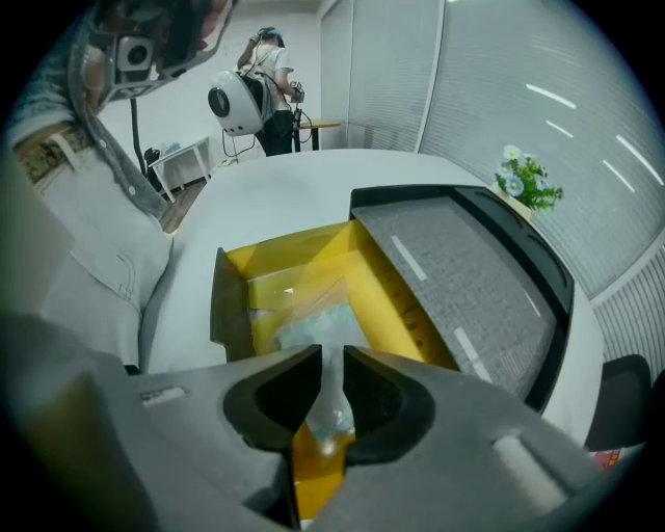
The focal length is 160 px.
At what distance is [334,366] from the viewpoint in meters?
0.115

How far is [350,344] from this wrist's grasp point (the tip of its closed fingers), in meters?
0.028

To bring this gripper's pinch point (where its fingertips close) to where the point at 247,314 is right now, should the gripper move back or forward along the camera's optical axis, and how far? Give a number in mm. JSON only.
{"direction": "forward", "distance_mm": 25}

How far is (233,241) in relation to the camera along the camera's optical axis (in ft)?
0.649

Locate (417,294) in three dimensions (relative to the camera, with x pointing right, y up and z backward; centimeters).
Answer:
(5.0, -1.6, -8.6)

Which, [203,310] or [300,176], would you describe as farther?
[300,176]

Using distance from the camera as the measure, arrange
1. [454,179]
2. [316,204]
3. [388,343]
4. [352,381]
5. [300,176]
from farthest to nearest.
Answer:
1. [454,179]
2. [300,176]
3. [316,204]
4. [388,343]
5. [352,381]

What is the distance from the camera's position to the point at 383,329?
12.8cm

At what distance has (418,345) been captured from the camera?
0.118 metres

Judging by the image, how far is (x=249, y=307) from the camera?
13.9 cm

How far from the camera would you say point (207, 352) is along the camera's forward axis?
0.367 feet

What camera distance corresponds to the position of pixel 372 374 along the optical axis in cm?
7.0

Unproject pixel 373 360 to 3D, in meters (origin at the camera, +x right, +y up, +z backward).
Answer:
(0.023, -0.053, -0.080)

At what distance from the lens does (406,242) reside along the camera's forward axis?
11.3 centimetres

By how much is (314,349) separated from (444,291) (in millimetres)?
94

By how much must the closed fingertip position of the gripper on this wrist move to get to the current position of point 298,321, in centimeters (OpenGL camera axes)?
(-2.4, 0.5, -2.6)

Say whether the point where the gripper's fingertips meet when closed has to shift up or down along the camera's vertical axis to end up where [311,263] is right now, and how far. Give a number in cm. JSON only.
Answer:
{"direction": "up", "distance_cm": 5.7}

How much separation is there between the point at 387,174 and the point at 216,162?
3280 millimetres

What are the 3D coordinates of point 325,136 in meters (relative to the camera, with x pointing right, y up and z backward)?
(-0.132, 2.113, -2.096)

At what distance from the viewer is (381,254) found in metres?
0.178

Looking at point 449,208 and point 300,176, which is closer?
point 449,208

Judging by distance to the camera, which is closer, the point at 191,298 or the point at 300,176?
the point at 191,298

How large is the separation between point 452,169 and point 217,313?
815 mm

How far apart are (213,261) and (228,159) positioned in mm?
3170

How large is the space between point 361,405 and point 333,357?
0.044m

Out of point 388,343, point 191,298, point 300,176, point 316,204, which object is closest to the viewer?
point 388,343

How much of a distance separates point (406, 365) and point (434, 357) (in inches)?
2.75
